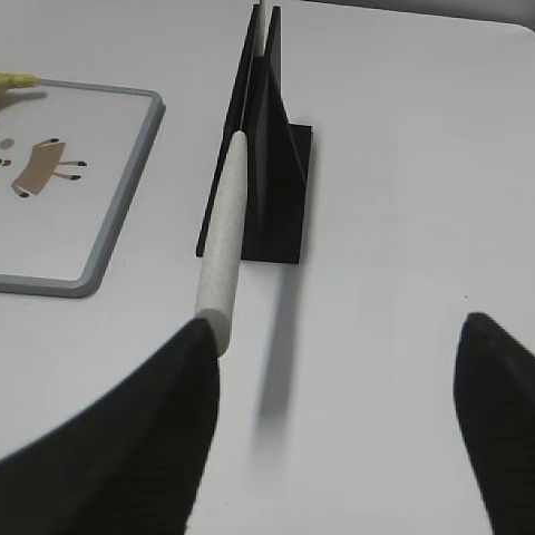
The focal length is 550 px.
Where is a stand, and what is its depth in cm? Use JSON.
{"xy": [279, 166], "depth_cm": 44.5}
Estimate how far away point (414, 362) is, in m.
0.380
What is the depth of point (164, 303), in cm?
38.9
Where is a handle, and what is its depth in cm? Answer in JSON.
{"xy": [223, 240], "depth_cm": 28.3}
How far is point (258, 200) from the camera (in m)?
0.374
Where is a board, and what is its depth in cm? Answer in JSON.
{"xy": [94, 255], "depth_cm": 39.8}
